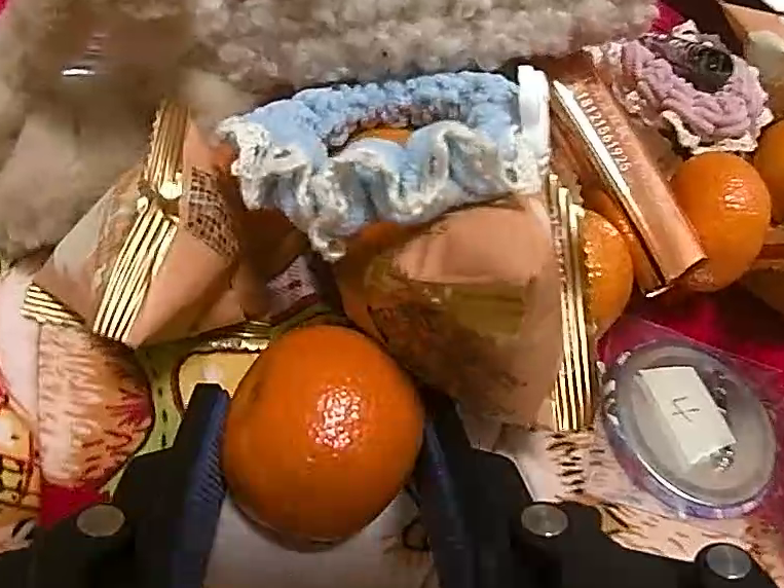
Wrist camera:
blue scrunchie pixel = (x=388, y=154)
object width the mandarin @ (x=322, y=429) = 3 cm
